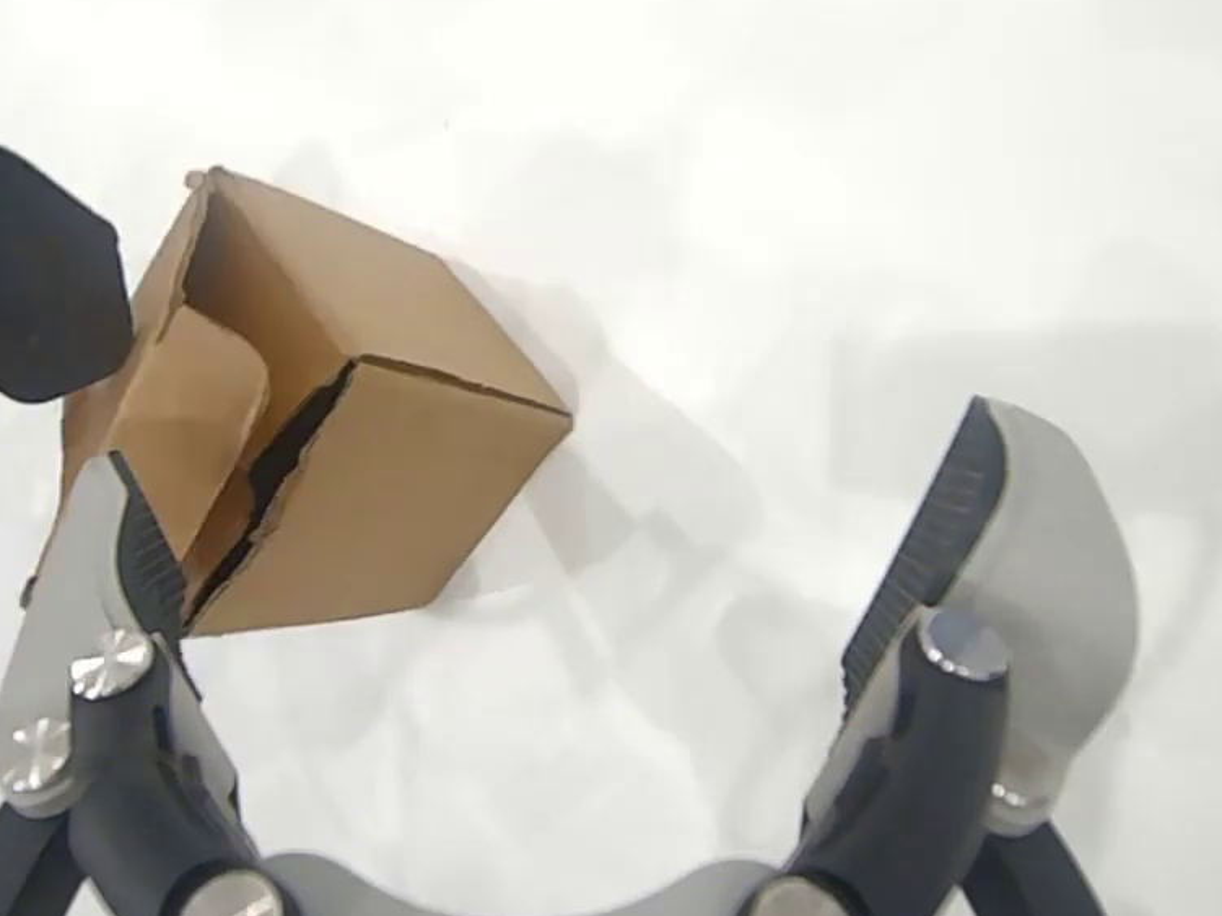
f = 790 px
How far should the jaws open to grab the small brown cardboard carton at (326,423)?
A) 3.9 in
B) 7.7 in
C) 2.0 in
A
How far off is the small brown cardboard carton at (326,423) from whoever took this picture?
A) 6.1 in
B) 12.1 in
A
